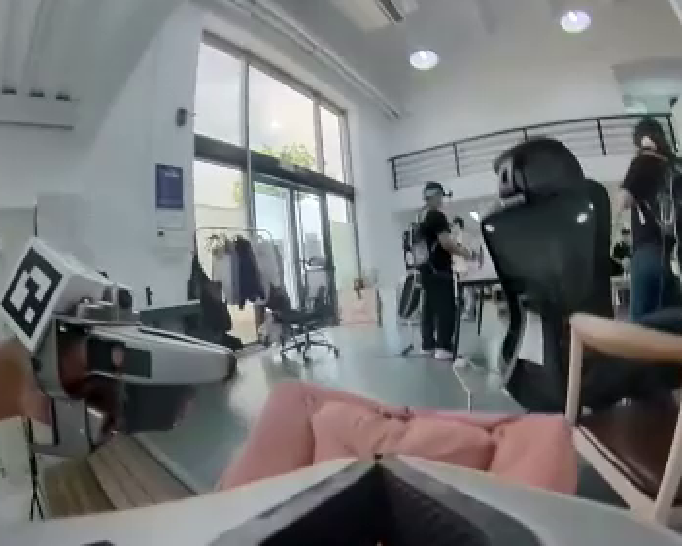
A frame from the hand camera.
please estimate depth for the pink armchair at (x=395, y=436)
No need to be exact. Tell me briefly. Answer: The pink armchair at (x=395, y=436) sits 0.5 metres from the camera.
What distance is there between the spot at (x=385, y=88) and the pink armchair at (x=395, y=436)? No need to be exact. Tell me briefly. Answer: The 3D distance between the spot at (x=385, y=88) and the pink armchair at (x=395, y=436) comes to 7.2 metres.
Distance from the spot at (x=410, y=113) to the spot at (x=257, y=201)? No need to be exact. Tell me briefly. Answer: Measured point to point, the spot at (x=257, y=201) and the spot at (x=410, y=113) are 4.2 metres apart.
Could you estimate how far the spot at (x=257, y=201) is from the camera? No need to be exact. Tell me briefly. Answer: In camera coordinates, the spot at (x=257, y=201) has a depth of 4.3 metres.
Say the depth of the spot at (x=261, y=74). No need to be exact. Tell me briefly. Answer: Seen from the camera, the spot at (x=261, y=74) lies at a depth of 4.4 metres.
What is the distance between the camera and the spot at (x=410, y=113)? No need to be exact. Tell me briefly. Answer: Measured from the camera, the spot at (x=410, y=113) is 6.2 metres away.
